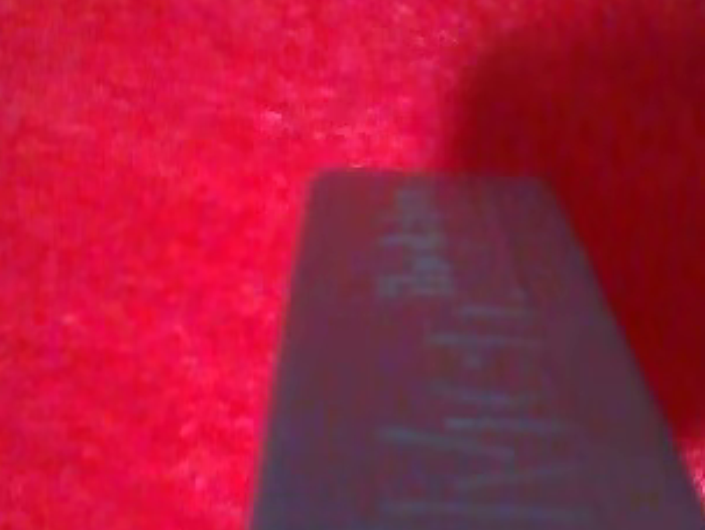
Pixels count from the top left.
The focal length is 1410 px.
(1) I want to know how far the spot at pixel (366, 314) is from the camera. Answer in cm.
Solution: Looks like 13.7cm.
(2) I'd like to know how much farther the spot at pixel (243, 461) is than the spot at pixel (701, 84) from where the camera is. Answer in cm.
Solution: Around 3.5cm deeper.
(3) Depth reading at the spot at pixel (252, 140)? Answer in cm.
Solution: 23.4cm, roughly.
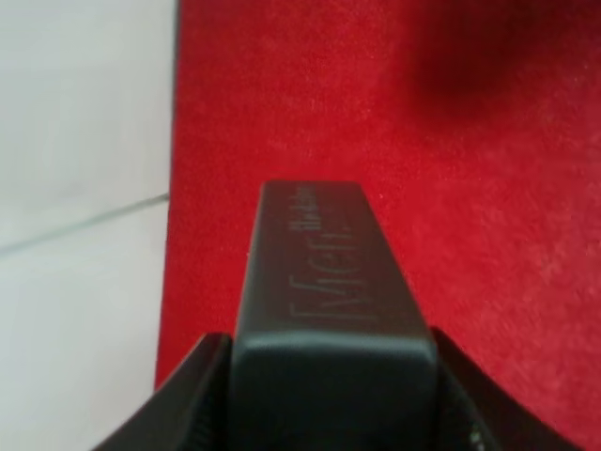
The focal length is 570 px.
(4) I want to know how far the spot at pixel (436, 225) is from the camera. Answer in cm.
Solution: Looks like 33.4cm.
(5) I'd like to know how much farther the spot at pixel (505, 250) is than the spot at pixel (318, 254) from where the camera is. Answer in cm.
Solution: Around 19.7cm deeper.
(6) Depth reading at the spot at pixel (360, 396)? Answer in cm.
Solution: 9.4cm, roughly.
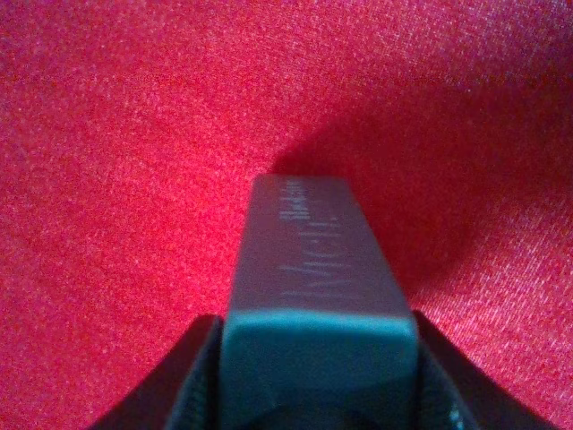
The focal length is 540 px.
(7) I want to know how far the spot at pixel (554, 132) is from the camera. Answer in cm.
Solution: Looks like 17.1cm.
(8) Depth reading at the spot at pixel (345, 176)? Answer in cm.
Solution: 19.2cm, roughly.
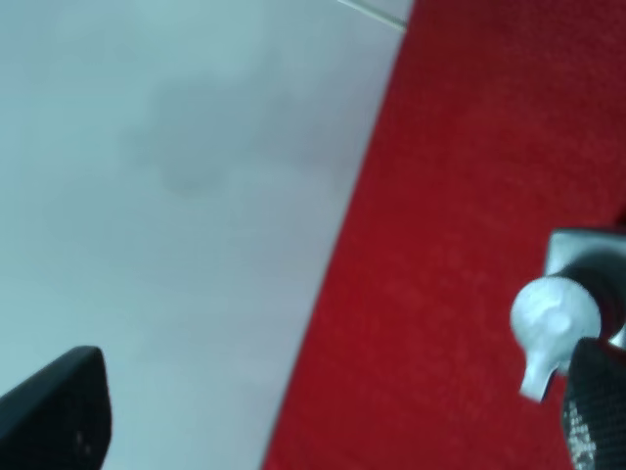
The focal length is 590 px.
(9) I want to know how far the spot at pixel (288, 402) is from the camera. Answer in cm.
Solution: Looks like 47.5cm.
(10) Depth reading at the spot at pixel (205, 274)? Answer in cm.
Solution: 39.0cm, roughly.
